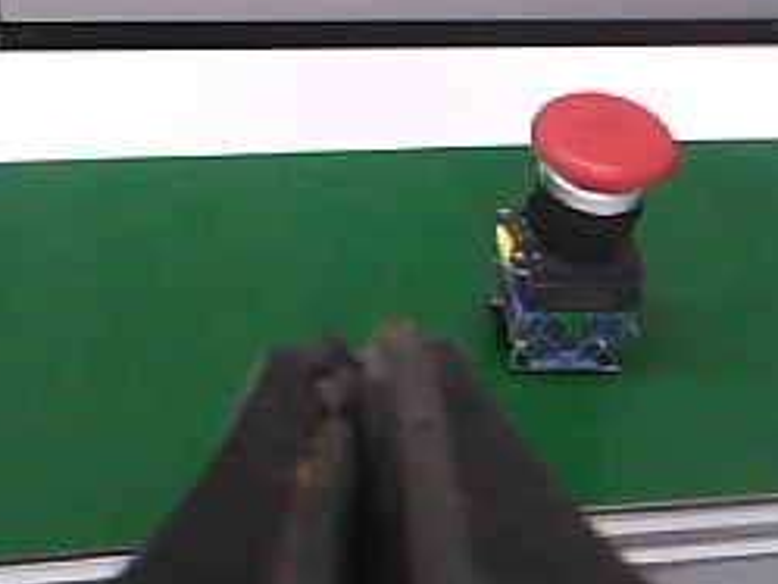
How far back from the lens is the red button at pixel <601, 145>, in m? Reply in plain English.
In camera coordinates, the red button at pixel <601, 145> has a depth of 0.392 m.
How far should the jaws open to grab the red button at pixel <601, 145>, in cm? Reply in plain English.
The width of the red button at pixel <601, 145> is 3.7 cm.
